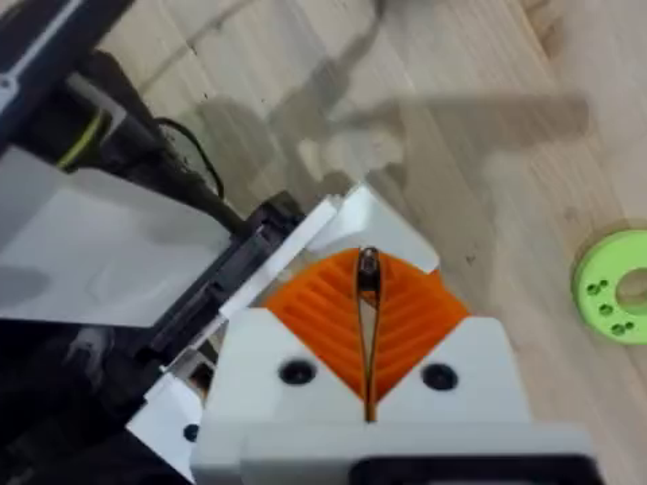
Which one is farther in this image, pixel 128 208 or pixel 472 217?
pixel 472 217

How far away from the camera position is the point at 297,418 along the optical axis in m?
0.107

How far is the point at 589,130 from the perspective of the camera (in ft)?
1.158

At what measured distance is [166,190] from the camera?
231mm

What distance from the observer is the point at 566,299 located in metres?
0.386

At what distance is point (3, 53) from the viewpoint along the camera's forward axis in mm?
106

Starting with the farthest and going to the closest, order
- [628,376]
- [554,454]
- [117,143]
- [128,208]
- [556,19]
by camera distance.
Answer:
[628,376]
[556,19]
[117,143]
[128,208]
[554,454]

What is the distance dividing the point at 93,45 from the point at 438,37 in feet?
0.992

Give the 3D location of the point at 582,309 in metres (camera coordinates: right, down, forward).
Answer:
(0.199, 0.051, 0.368)

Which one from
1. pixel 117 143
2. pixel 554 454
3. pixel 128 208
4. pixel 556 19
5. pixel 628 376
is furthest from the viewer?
pixel 628 376

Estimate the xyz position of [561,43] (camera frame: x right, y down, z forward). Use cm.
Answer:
(17.1, -14.3, 34.2)

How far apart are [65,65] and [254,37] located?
29.6cm

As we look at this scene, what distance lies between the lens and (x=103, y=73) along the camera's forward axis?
1.273 feet

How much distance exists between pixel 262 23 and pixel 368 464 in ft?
1.167

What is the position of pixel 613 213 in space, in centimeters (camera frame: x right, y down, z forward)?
(22.2, -2.2, 36.4)

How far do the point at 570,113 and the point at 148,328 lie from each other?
12.54 inches

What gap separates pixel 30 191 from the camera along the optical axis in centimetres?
13.8

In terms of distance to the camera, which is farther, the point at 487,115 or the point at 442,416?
the point at 487,115

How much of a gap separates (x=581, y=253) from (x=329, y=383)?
329 mm

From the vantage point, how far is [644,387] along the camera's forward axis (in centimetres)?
39.3

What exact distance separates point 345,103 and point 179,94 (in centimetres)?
13.3

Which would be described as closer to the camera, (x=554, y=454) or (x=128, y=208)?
(x=554, y=454)

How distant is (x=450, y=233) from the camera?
38.9 centimetres
